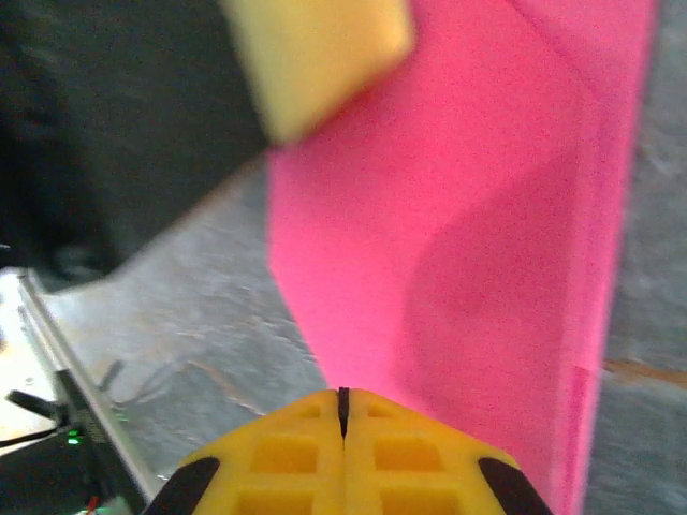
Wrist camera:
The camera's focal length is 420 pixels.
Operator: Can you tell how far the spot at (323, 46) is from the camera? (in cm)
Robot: The spot at (323, 46) sits about 6.8 cm away.
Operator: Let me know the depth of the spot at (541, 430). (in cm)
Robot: It's about 8.0 cm away.
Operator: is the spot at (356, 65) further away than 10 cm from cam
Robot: nope
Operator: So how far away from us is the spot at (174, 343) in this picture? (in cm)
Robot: About 20.1 cm from the camera.
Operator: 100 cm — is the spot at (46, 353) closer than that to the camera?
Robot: yep
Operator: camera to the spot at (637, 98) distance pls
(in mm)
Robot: Maybe 63 mm.
